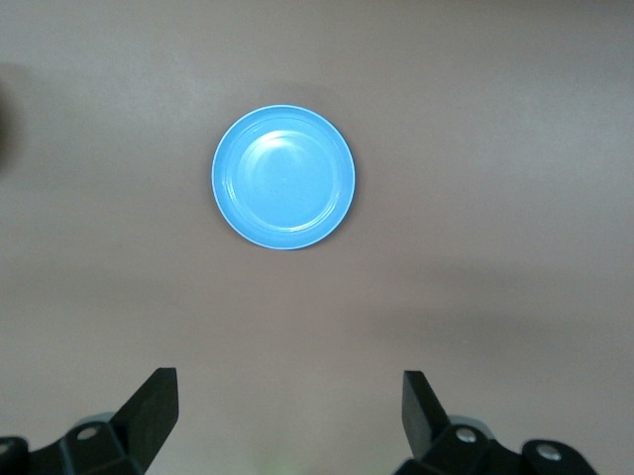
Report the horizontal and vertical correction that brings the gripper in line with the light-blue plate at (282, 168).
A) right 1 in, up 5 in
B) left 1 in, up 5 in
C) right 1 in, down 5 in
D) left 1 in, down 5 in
B) left 1 in, up 5 in
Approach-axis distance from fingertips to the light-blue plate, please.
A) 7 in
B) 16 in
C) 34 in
B) 16 in
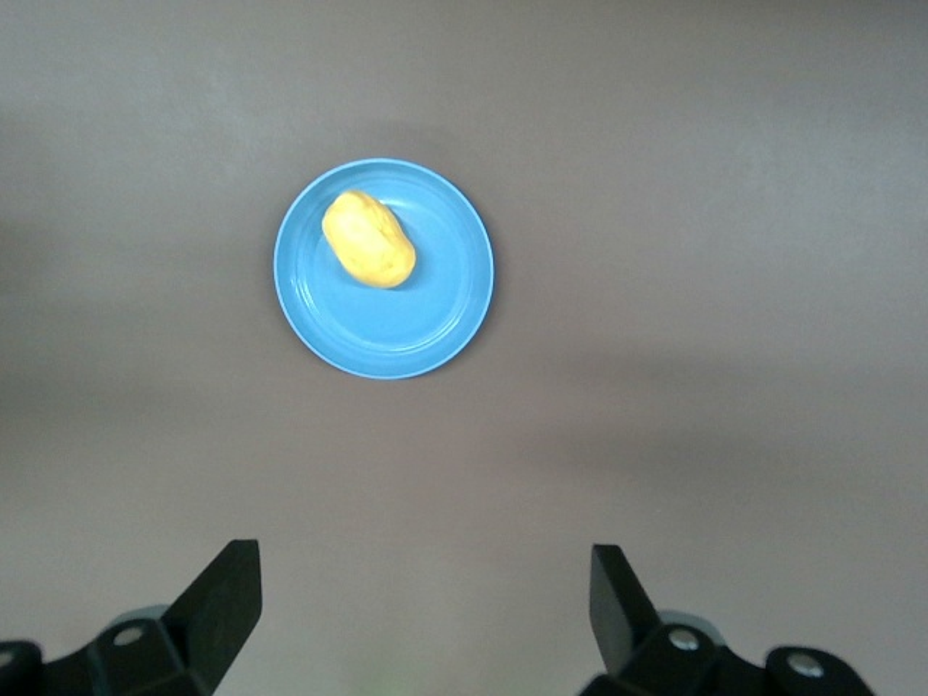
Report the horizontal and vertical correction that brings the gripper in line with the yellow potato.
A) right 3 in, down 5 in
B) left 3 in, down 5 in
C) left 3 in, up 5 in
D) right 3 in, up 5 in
C) left 3 in, up 5 in
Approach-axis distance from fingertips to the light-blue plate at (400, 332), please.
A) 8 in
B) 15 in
B) 15 in
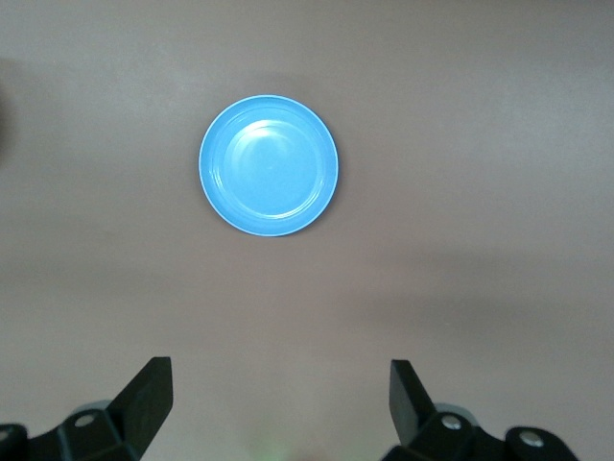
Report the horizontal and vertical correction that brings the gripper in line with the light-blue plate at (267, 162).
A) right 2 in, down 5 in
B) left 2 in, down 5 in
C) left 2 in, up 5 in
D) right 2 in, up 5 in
C) left 2 in, up 5 in
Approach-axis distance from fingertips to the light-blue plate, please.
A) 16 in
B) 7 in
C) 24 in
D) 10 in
A) 16 in
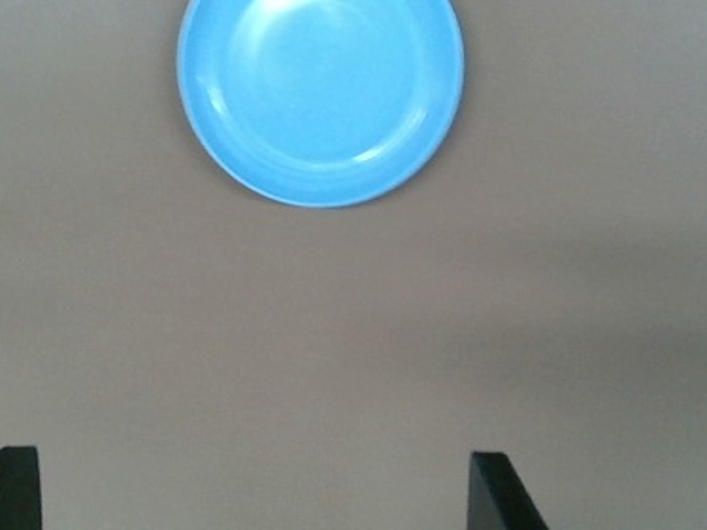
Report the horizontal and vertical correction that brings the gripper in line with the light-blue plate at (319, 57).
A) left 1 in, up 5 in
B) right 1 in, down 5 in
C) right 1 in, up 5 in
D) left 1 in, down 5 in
C) right 1 in, up 5 in
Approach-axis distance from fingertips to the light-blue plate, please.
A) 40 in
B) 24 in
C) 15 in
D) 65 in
C) 15 in
